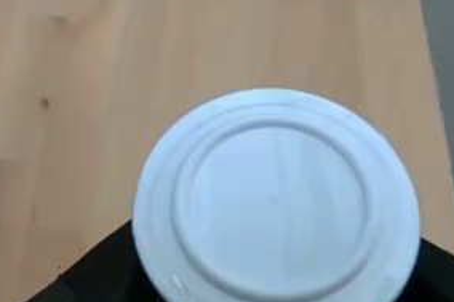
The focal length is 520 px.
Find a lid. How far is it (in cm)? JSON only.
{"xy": [275, 218], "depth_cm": 8.0}
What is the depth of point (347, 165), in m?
0.084
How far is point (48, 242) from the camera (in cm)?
39.8
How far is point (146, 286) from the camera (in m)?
0.081
